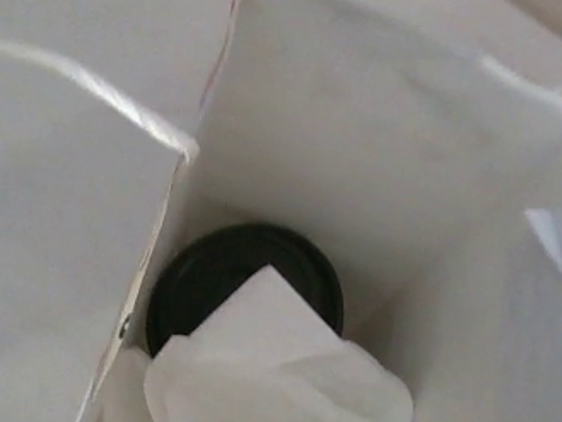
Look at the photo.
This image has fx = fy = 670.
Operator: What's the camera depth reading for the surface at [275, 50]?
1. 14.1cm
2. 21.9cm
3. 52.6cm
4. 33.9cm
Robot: 2
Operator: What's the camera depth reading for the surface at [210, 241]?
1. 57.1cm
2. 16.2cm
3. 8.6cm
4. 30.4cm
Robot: 4
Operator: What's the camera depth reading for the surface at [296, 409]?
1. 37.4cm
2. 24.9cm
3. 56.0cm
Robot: 2
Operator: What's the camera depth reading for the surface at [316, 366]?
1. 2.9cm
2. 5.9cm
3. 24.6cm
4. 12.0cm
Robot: 3
